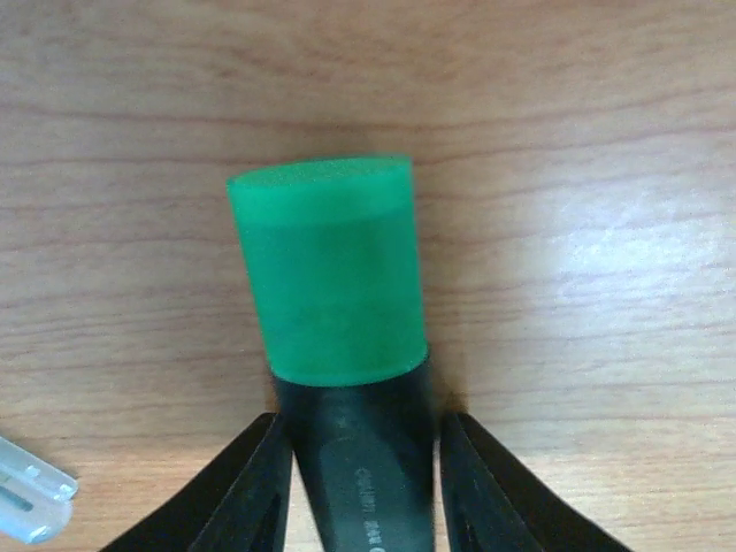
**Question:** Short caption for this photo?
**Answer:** Green-ended black cylinder between gripper fingers

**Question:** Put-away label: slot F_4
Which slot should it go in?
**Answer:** F_4

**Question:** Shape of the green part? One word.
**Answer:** Cylindrical

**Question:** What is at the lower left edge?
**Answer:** A clear plastic piece

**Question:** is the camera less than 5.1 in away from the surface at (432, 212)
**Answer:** yes

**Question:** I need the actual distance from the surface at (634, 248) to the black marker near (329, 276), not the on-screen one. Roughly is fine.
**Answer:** That's roughly 2 in.

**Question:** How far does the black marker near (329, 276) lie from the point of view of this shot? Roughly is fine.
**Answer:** I'd say 3 in.

